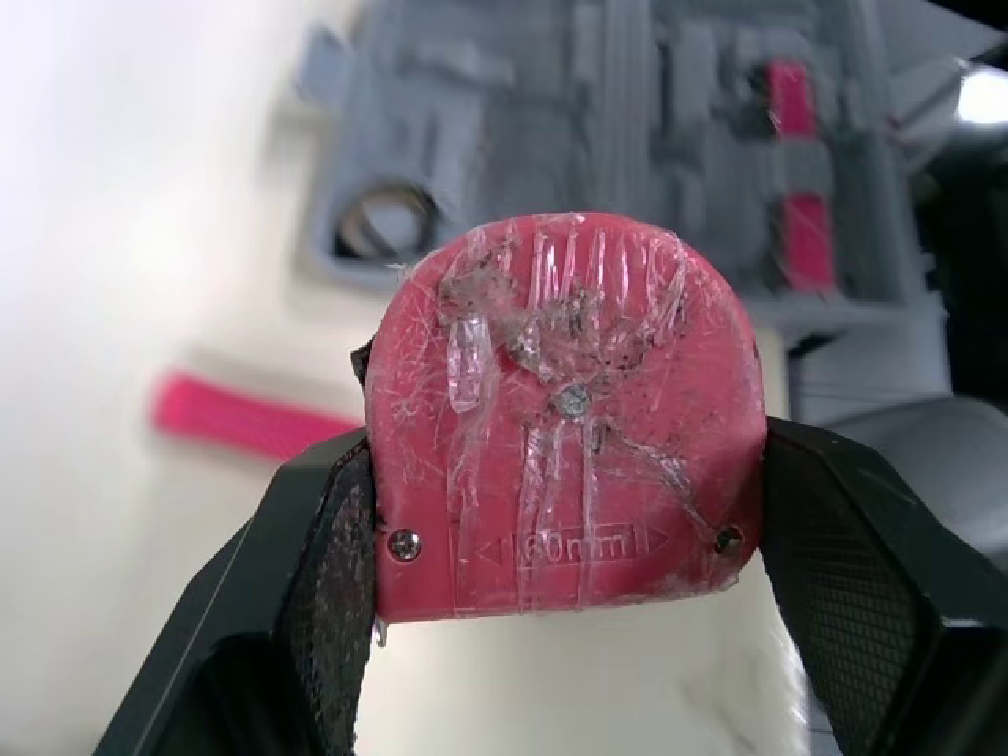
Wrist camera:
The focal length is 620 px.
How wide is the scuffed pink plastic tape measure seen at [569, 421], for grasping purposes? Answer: 2.3 inches
